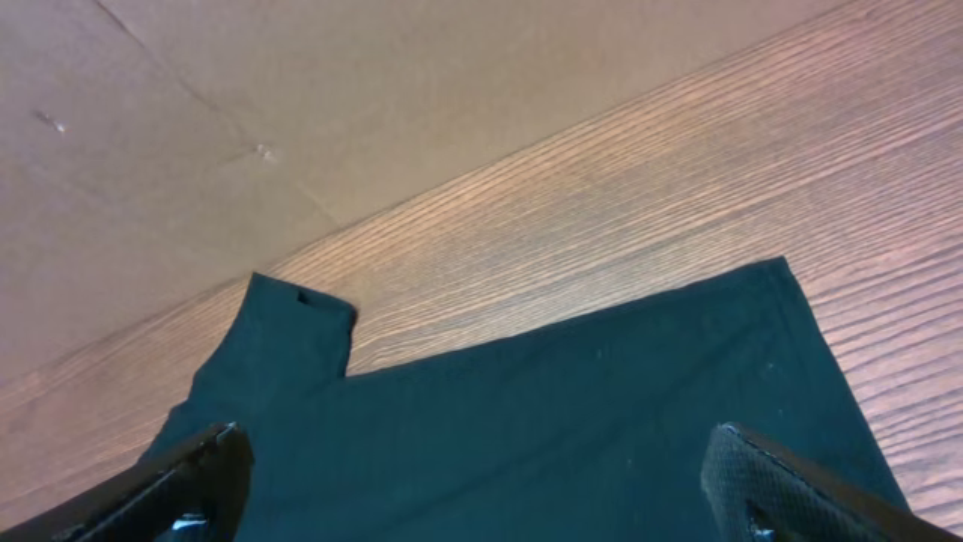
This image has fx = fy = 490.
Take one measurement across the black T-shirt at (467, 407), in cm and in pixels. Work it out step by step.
True size ≈ 58.3 cm
Edges: (171, 417), (852, 396)
Size in the image = √((852 − 171)² + (417 − 396)²) = 681 px
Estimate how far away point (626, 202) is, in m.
0.44
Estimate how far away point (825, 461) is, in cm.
29.6
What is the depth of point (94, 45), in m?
0.34
